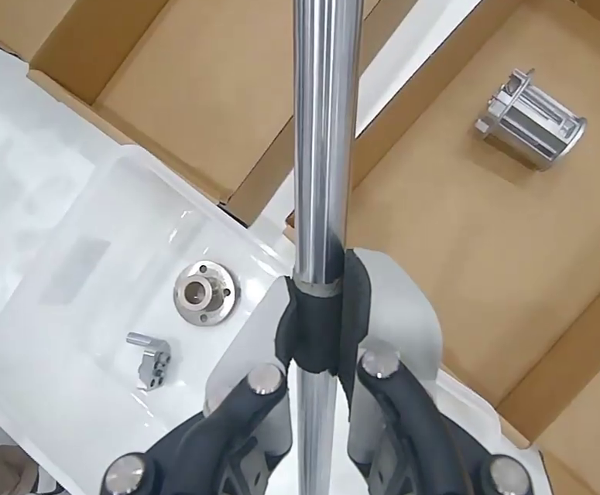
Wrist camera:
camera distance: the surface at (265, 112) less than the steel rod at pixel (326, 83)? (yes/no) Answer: No
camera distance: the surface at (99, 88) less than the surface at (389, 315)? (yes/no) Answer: No
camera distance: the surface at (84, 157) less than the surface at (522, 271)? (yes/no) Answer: No
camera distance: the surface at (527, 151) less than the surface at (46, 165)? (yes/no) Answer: Yes
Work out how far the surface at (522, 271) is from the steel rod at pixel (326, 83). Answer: 268mm
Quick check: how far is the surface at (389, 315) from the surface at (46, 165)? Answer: 404mm
